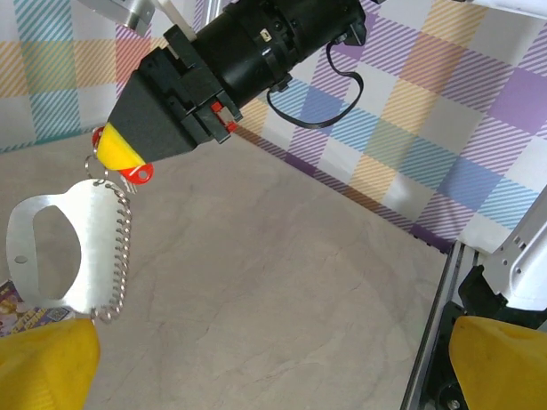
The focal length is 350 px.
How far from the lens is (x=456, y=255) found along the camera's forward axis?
699 millimetres

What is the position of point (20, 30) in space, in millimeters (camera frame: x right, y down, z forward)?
(-397, -273, 539)

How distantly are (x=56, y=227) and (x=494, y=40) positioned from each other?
2.485ft

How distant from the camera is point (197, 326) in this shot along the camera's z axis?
424mm

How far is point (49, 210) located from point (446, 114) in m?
0.71

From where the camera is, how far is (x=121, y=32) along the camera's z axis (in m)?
0.68

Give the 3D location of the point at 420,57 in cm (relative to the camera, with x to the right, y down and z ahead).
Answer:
(27.7, -27.9, 65.8)

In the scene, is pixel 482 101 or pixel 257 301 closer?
pixel 257 301

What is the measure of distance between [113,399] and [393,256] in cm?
49.5

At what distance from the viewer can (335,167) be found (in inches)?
33.02

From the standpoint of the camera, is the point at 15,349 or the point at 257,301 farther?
the point at 257,301

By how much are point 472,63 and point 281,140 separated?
442 millimetres

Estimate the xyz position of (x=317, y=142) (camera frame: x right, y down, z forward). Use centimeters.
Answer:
(10.4, -14.9, 84.1)

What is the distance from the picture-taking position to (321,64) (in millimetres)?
765

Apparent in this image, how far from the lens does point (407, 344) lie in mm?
490

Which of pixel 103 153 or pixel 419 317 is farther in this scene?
pixel 419 317

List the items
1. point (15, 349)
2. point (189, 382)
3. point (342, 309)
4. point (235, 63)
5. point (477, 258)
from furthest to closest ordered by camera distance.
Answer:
1. point (477, 258)
2. point (342, 309)
3. point (189, 382)
4. point (235, 63)
5. point (15, 349)

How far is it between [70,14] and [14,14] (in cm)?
8.8

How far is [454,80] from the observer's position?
644 millimetres

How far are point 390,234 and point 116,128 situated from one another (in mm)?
591

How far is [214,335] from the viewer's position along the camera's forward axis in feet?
1.38

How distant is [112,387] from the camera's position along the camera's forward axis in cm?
34.6

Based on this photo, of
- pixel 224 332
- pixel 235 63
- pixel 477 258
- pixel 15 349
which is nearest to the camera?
pixel 15 349
